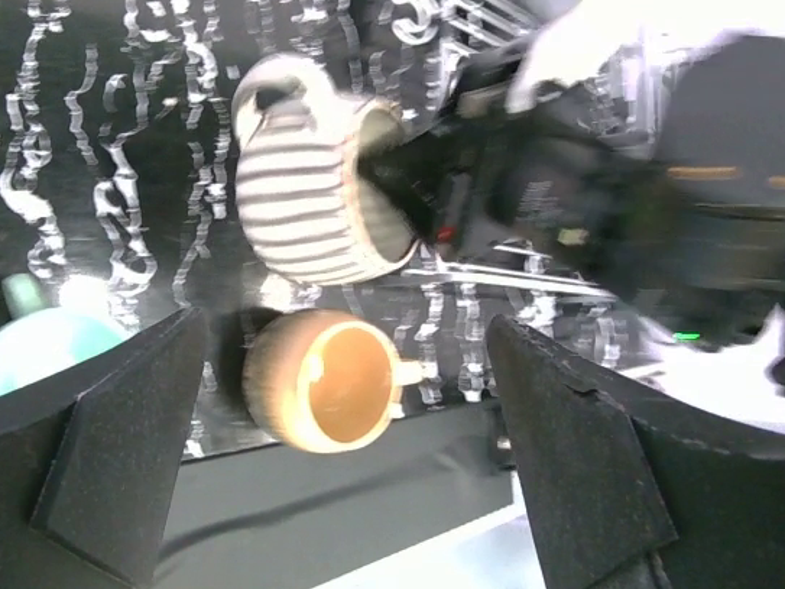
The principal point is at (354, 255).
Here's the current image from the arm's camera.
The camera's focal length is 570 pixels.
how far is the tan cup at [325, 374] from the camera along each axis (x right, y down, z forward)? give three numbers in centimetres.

(-2.2, 9.0, 43.0)

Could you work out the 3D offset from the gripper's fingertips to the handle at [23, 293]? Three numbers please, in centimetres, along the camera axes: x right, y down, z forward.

(-17.6, 0.1, 15.1)

